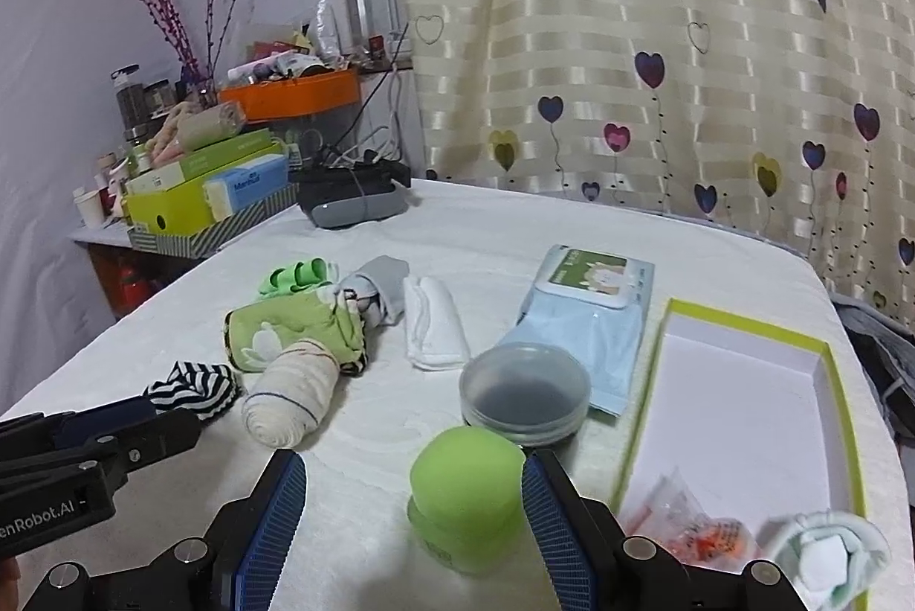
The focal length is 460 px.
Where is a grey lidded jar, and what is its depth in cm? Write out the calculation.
Location: (525, 392)
Edges: (459, 385), (588, 402)
Apparent size = √((588 − 459)² + (402 − 385)²) = 130 px
Real size ≈ 6.8 cm
Distance = focal length × real size ÷ apparent size = 460 × 6.8 ÷ 130 = 24.1 cm
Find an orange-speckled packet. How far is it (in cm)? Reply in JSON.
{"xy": [688, 526], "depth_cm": 18.2}
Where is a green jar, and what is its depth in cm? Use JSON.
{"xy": [465, 507], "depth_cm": 17.7}
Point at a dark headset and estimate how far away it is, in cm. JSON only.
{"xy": [354, 199], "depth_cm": 57.0}
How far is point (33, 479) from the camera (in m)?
0.105
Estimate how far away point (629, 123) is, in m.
0.644
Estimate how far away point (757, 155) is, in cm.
55.2
